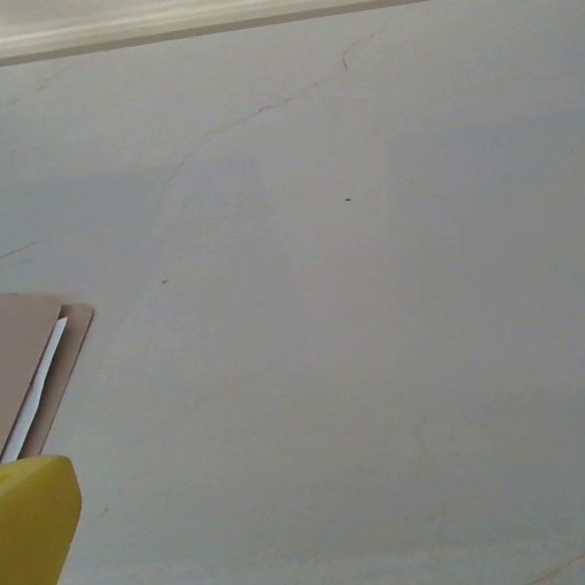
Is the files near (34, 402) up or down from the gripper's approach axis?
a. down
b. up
a
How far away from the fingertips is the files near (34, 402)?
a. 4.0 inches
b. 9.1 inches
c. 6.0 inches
c
